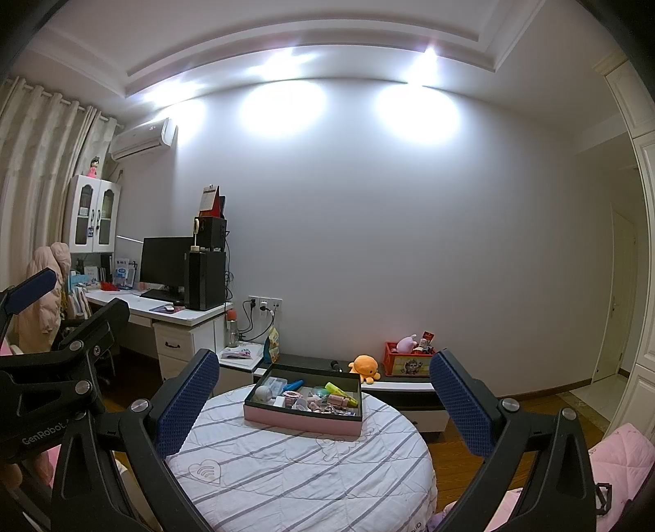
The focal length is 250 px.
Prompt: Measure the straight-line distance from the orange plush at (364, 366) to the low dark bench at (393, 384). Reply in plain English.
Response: Around 21 cm.

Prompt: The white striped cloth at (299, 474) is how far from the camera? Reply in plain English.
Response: Roughly 37 cm.

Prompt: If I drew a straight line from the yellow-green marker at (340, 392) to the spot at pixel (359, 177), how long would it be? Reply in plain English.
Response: Roughly 139 cm in a straight line.

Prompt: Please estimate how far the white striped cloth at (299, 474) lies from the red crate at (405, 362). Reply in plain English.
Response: Somewhere around 122 cm.

